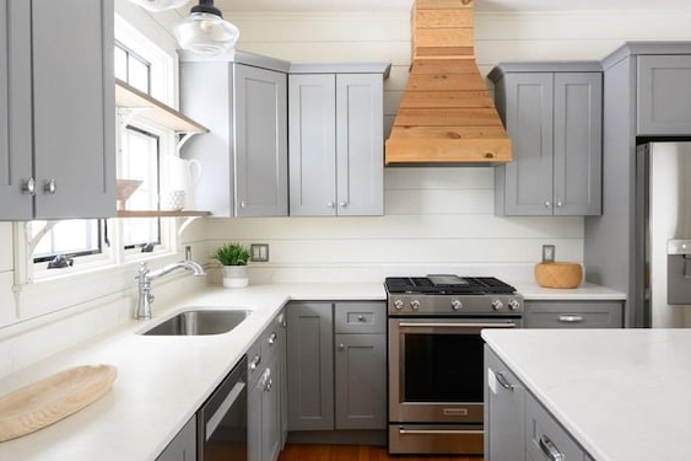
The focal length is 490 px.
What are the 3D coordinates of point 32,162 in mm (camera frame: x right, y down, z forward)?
(-674, -145, 1074)

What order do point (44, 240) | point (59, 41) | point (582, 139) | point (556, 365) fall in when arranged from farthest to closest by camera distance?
point (582, 139) > point (44, 240) > point (556, 365) > point (59, 41)

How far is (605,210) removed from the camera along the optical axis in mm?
3130

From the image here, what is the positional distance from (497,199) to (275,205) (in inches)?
59.0

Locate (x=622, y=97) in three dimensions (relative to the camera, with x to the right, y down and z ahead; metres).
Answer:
(1.64, -0.78, 2.91)

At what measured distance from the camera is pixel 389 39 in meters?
3.48

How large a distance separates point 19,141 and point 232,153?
1985 mm

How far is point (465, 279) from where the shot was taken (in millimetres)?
3303

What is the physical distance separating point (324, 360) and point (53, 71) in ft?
7.23

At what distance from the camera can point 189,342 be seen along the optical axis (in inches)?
72.4

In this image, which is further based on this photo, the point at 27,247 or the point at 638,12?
the point at 638,12

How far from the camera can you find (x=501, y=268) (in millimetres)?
3509

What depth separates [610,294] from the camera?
2923 mm

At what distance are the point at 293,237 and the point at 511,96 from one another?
68.5 inches

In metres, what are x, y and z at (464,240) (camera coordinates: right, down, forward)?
(0.85, 0.07, 3.53)

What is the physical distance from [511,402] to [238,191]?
2.02m

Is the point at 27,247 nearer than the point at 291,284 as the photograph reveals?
Yes

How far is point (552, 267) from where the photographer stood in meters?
3.15

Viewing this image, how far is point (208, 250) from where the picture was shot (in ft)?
11.5

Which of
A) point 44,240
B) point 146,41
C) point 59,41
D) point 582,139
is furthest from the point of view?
point 582,139

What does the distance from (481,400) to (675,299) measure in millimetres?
1204

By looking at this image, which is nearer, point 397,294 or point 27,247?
point 27,247

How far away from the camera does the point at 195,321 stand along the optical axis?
101 inches
